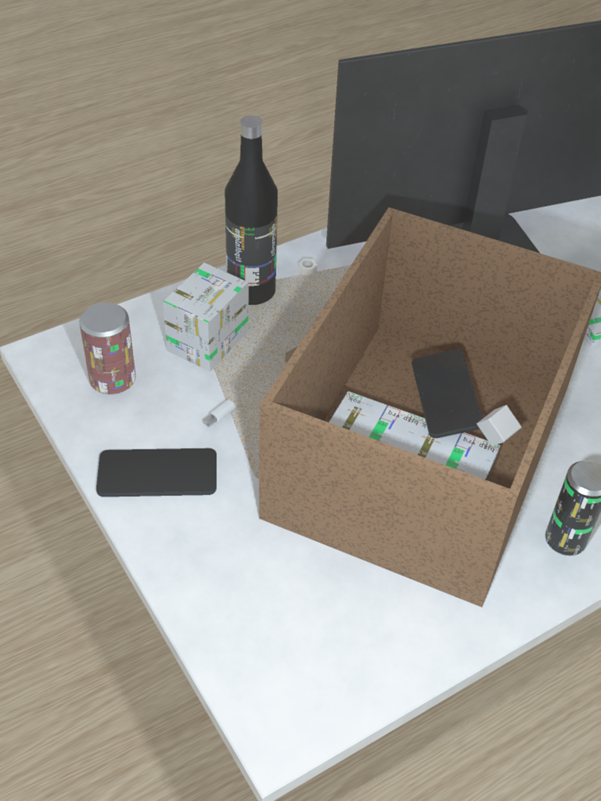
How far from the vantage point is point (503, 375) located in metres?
1.52

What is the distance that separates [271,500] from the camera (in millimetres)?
1298

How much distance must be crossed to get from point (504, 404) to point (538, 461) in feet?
0.36

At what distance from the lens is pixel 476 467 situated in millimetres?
1306

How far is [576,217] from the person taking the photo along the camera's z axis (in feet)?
5.84

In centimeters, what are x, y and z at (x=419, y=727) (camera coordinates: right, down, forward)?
(20.6, 56.8, 181.7)

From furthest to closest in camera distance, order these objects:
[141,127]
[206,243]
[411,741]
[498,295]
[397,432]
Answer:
[141,127], [206,243], [411,741], [498,295], [397,432]

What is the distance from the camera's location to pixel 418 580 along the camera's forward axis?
128.3cm

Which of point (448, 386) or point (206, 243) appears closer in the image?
point (448, 386)

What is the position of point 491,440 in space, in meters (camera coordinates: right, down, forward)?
(0.240, 0.051, 1.317)

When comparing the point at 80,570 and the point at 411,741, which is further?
the point at 80,570

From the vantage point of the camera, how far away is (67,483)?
2142mm

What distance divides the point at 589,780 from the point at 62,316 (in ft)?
4.97

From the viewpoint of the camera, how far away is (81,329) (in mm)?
1394

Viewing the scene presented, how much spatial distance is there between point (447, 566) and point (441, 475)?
6.39 inches

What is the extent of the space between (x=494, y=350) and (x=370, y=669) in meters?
0.53

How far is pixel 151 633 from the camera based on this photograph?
192.0cm
